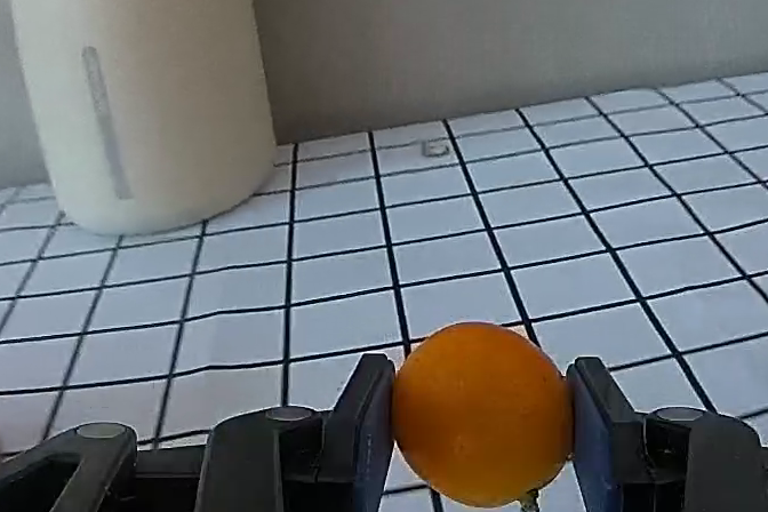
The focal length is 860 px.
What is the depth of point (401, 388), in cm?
13.9
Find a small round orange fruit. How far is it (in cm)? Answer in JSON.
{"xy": [480, 401], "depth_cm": 13.3}
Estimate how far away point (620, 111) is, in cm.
53.0
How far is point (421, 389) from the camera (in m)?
0.136
